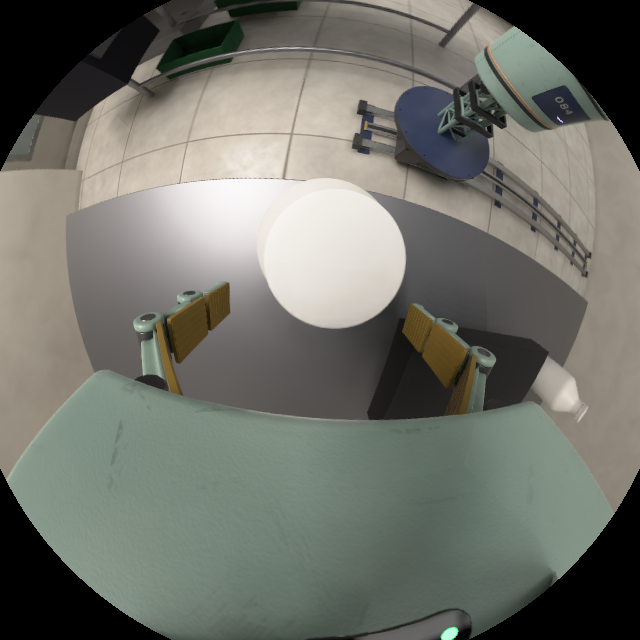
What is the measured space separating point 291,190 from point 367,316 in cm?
10.9

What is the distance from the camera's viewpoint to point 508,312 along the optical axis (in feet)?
1.03

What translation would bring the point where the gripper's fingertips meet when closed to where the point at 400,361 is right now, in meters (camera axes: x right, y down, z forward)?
(0.101, 0.064, 0.050)

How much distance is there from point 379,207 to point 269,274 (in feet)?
0.14

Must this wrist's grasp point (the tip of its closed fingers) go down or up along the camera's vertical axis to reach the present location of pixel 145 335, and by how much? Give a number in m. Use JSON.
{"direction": "down", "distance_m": 0.021}

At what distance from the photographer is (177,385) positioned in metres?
0.06

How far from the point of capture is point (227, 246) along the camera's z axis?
10.63 inches

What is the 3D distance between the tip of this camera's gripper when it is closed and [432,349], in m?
0.11

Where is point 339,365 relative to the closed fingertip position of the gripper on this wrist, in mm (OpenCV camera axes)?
(33, 88, 148)

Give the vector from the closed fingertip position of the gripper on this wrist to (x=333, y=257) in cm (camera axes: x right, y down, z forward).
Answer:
(0.5, -0.8, -13.2)

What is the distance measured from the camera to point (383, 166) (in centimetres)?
82.4

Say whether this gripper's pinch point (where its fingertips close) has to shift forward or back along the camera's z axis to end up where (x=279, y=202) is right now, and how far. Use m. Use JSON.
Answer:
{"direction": "back", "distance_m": 0.072}

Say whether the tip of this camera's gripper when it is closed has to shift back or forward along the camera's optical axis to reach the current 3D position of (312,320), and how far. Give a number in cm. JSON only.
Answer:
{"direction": "back", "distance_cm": 12.3}

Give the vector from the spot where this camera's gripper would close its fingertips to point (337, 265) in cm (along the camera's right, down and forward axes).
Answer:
(0.6, -0.6, -13.1)

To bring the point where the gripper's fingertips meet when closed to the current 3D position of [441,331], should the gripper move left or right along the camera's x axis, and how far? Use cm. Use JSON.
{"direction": "right", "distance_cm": 9.2}

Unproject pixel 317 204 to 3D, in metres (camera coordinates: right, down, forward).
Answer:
(-0.001, -0.037, 0.061)

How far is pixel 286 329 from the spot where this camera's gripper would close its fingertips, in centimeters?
13.4

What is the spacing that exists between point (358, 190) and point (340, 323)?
105 millimetres

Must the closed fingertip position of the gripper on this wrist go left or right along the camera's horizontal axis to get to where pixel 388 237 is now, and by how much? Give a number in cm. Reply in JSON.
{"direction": "right", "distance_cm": 2.3}

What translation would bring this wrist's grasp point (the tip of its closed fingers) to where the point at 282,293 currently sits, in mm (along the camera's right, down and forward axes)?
(-13, 3, -127)
